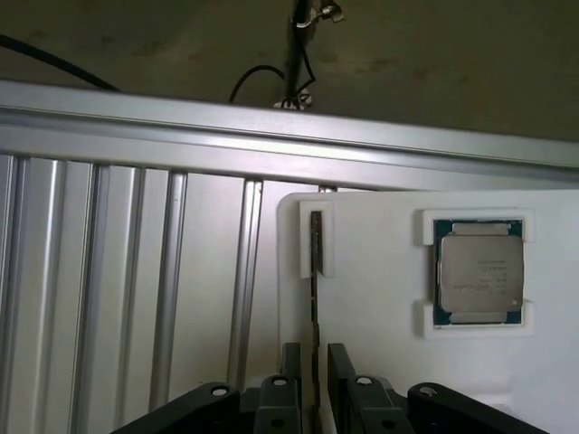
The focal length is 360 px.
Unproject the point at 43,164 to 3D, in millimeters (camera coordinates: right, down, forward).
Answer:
(-126, -29, 181)

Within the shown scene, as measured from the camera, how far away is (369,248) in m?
0.184

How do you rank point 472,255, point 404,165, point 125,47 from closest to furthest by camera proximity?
1. point 472,255
2. point 404,165
3. point 125,47

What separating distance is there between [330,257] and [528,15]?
136.0 cm

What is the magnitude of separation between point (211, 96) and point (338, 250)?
3.175 ft

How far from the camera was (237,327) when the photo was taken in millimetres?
188

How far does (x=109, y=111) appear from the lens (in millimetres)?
183

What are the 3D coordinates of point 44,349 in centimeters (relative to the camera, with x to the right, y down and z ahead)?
(-12.5, 6.6, 18.0)

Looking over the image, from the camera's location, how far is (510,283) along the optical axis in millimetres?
173

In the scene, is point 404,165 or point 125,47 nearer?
point 404,165

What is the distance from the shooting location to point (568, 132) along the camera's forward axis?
109.1 centimetres

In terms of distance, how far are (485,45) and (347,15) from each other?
43.6cm

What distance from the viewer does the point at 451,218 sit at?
6.89 inches

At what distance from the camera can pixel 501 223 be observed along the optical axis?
175 mm

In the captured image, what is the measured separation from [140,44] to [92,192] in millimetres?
1043

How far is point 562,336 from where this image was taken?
189 millimetres

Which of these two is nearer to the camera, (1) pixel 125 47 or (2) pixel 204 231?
(2) pixel 204 231

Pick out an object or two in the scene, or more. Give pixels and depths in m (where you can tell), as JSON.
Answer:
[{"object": "square silver processor chip", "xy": [480, 269], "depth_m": 0.173}, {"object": "ram", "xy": [316, 288]}, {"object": "ribbed metal tabletop", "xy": [118, 298], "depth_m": 0.183}, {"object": "white holder", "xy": [381, 307], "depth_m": 0.184}]
